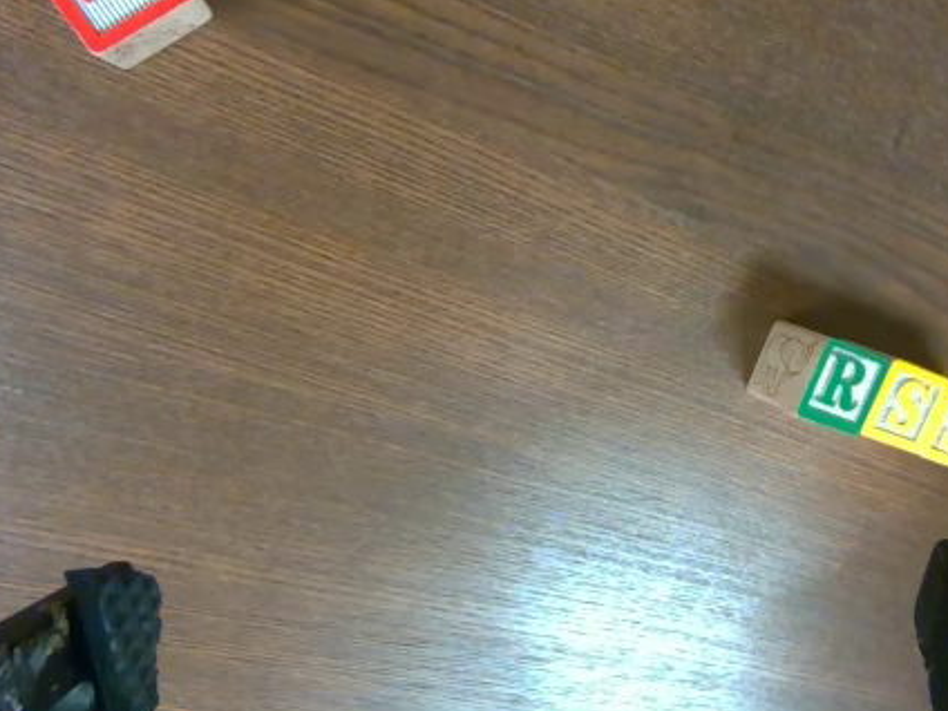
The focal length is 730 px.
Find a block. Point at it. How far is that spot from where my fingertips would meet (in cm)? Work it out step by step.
Where the fingertips would meet: pixel (507, 601), depth ~ 9.5 cm
Block: pixel (790, 354), depth ~ 26.2 cm
Ahead = object depth - fingertip depth = 26.2 - 9.5 = 16.7 cm
Right of the fingertips ~ 10.0 cm
Down from the fingertips ~ -3.0 cm
Distance = sqrt(ahead**2 + right**2 + down**2) = sqrt(16.7**2 + 10.0**2 + (-3.0)**2) = 19.7 cm
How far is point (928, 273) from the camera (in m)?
0.289
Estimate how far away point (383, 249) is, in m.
0.232
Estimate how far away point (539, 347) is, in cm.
25.4
